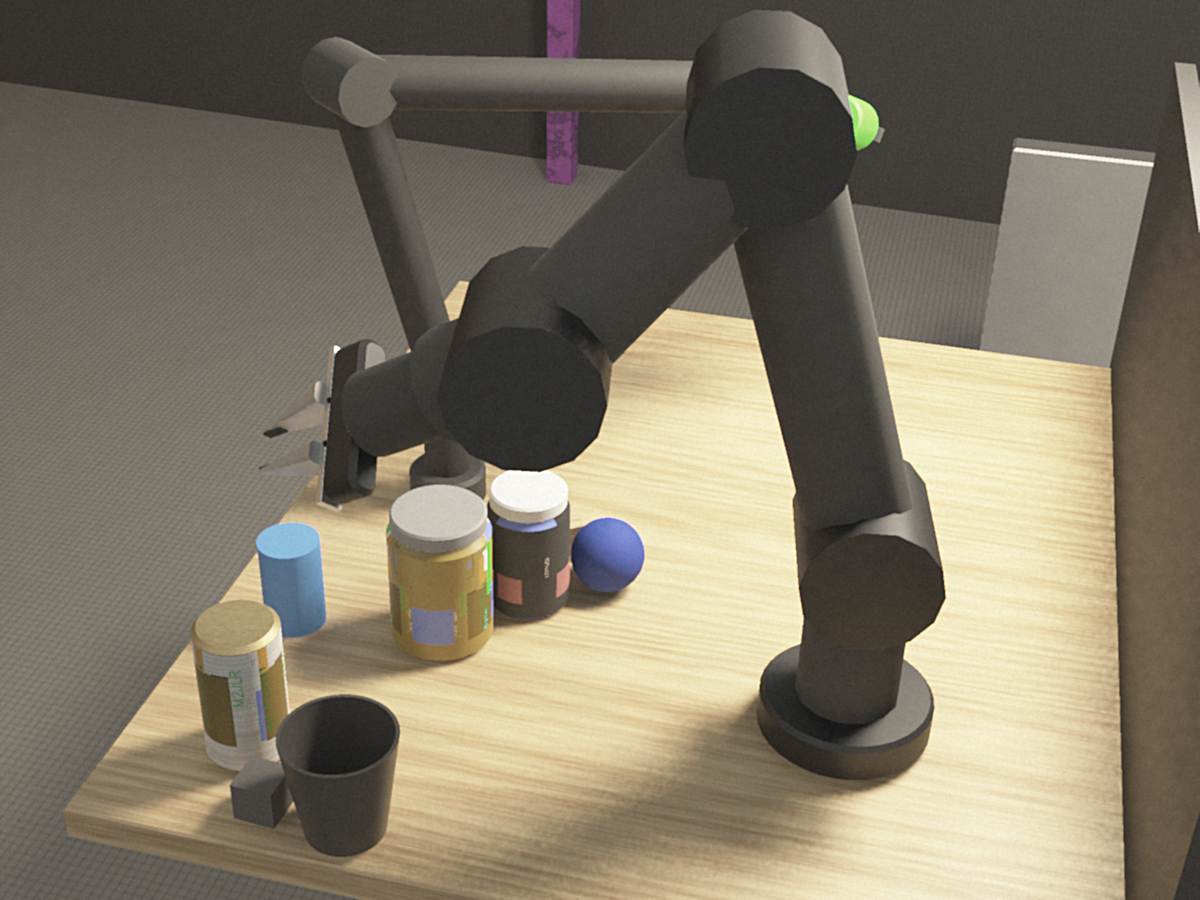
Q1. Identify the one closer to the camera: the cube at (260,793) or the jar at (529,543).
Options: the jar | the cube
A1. the cube

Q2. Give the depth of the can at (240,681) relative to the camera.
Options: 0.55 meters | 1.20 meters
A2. 1.20 meters

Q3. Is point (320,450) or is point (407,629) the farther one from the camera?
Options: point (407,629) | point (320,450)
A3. point (407,629)

